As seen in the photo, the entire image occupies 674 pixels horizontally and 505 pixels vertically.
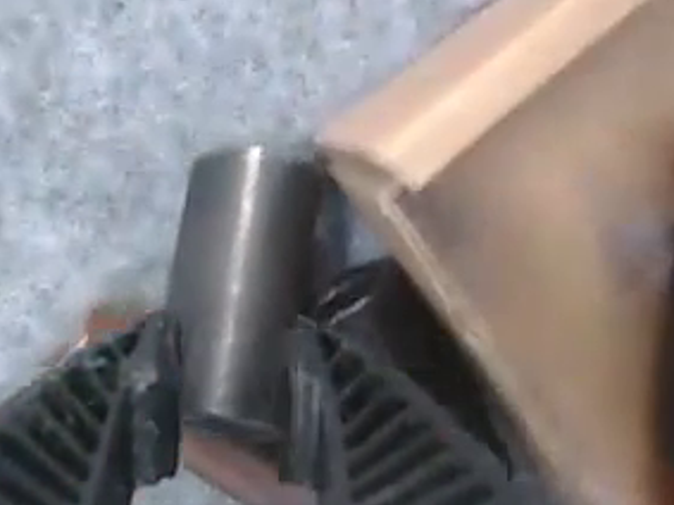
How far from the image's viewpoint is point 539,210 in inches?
5.80

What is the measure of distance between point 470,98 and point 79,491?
0.173 ft

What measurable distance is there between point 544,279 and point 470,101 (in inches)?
1.89

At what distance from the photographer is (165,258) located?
0.14 metres

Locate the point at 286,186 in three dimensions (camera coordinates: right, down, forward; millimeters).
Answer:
(-6, -8, 131)

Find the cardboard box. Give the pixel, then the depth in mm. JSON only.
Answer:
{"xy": [548, 34], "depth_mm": 108}

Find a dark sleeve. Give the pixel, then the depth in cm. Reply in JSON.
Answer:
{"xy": [239, 275], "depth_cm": 12.6}

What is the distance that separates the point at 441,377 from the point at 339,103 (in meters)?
0.04

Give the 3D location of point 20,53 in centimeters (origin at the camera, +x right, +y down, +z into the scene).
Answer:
(-4.1, -2.6, 13.5)

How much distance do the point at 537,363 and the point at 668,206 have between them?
0.03 meters

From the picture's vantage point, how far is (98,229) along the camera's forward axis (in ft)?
0.46

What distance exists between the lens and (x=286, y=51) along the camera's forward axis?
14.1cm

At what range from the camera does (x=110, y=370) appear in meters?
0.12

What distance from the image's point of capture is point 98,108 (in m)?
0.14

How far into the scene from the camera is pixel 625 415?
0.504 ft

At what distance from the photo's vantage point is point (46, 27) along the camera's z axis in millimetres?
135

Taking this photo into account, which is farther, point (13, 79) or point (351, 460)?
point (13, 79)

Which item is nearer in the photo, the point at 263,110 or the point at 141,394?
the point at 141,394
